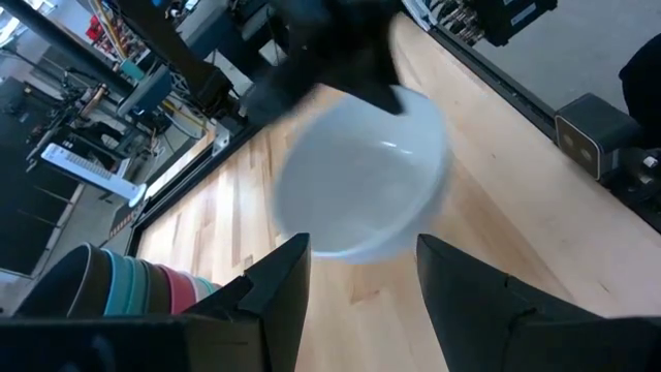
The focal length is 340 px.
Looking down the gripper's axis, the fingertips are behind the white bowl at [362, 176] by 18.4 centimeters.
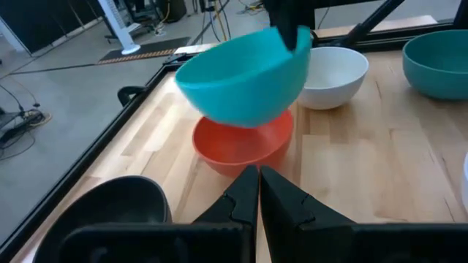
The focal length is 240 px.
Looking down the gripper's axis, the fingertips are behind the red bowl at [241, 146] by 27.3 centimeters.
